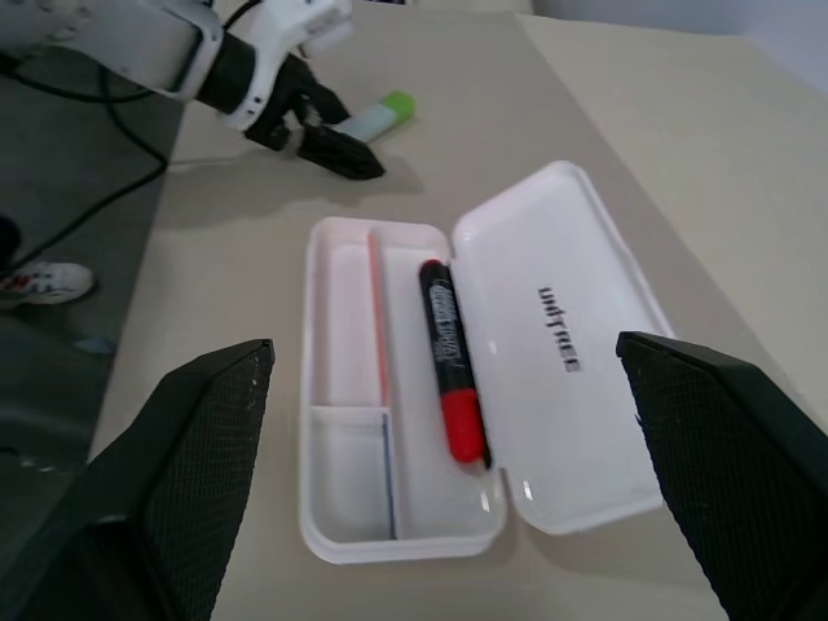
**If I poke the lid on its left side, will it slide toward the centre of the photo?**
no

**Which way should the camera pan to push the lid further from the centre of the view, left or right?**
left

